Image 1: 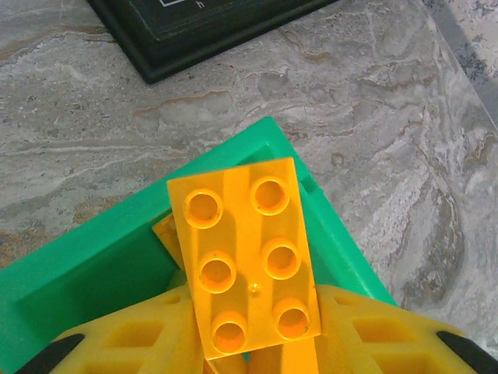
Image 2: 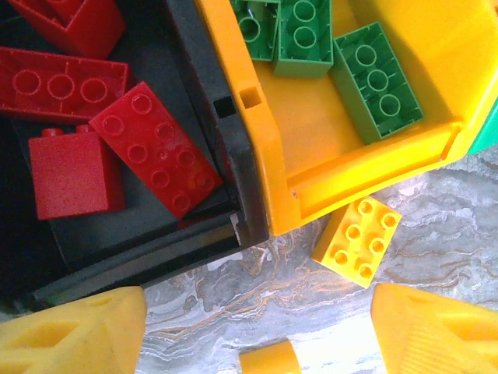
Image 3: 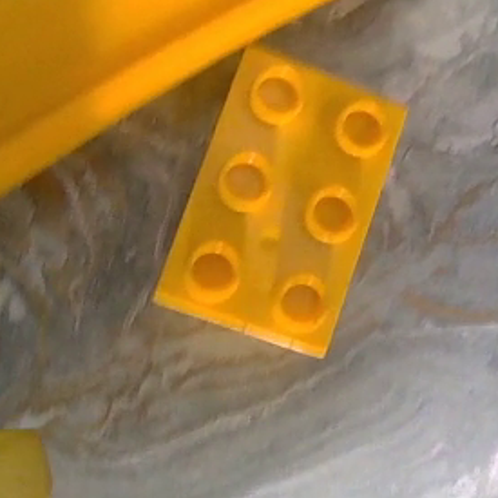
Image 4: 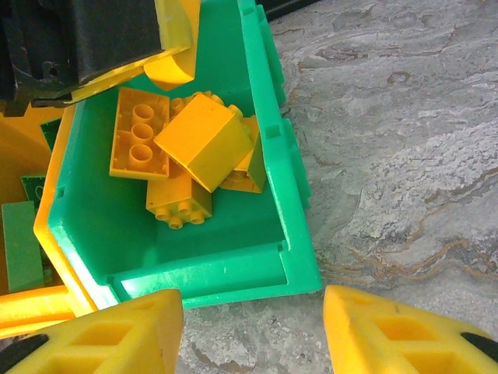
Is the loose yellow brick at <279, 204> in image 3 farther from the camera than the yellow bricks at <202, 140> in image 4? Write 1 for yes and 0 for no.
0
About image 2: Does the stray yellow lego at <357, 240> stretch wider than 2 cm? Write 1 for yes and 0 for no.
1
